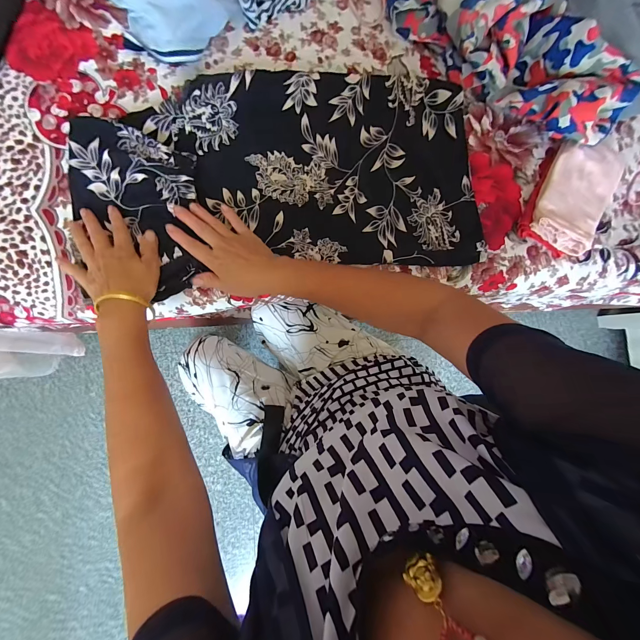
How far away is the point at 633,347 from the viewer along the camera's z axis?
95.8cm

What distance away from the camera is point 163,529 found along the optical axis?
0.836 feet

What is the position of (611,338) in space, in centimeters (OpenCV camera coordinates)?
(103.5, 6.7, 102.9)

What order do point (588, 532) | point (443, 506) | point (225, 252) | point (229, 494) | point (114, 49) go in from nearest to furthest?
point (588, 532) < point (443, 506) < point (225, 252) < point (114, 49) < point (229, 494)

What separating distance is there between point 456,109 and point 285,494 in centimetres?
58.0

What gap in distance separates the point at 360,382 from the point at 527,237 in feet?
1.196

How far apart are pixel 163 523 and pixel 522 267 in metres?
0.573

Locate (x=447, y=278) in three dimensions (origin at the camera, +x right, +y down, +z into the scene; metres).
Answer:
(0.201, -0.066, 0.457)

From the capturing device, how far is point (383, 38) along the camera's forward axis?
1.555 ft

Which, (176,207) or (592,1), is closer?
(176,207)

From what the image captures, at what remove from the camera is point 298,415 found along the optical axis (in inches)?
18.19

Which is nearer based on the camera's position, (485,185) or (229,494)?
(485,185)

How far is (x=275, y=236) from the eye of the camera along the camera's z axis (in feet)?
1.375

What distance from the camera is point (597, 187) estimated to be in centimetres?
46.3

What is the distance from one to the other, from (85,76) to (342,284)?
470 millimetres

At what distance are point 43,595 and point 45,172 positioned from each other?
3.553 feet

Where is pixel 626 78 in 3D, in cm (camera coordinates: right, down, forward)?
(45.3, -35.8, 42.9)

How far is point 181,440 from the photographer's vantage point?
315mm

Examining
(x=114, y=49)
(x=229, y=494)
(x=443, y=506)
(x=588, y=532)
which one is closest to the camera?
(x=588, y=532)

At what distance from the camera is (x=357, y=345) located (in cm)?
49.3

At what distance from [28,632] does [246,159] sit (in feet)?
4.246

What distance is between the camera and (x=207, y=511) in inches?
11.43

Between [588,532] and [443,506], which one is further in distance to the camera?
[443,506]
